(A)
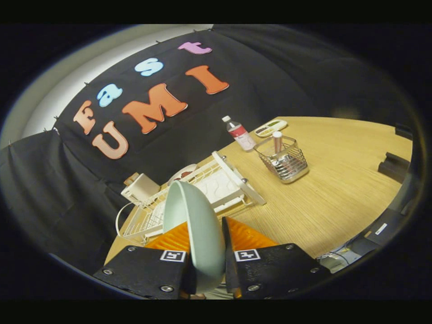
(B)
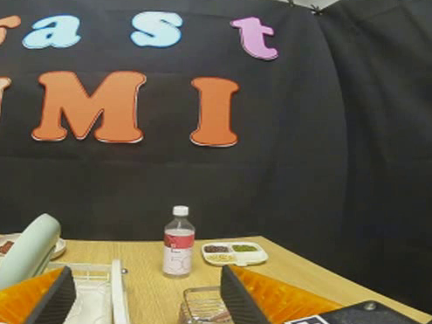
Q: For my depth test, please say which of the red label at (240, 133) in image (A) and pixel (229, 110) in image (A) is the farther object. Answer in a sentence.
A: Checking the red label at (240, 133) in image (A) against pixel (229, 110) in image (A), the farther from the camera turns out to be pixel (229, 110) in image (A).
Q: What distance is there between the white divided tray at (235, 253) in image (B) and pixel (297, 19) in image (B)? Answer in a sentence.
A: The Euclidean distance from the white divided tray at (235, 253) in image (B) to pixel (297, 19) in image (B) measures 41.9 in.
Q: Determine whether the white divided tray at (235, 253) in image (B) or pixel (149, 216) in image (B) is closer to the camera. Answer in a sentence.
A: Looking at the white divided tray at (235, 253) in image (B) and pixel (149, 216) in image (B), what sits nearer the lens is the white divided tray at (235, 253) in image (B).
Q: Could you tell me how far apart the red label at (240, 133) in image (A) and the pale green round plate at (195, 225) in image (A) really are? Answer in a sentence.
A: The distance of the red label at (240, 133) in image (A) from the pale green round plate at (195, 225) in image (A) is about 19.5 in.
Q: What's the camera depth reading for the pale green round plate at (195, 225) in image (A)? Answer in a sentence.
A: In camera coordinates, the pale green round plate at (195, 225) in image (A) has a depth of 3.5 in.
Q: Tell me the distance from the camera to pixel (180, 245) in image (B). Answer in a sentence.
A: The camera is separated from pixel (180, 245) in image (B) by 20.8 in.
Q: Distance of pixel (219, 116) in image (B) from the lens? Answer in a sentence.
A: The camera is separated from pixel (219, 116) in image (B) by 36.2 in.
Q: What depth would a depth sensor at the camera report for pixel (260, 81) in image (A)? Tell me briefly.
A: Pixel (260, 81) in image (A) is at a depth of 29.6 in.
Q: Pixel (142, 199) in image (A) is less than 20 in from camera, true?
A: no
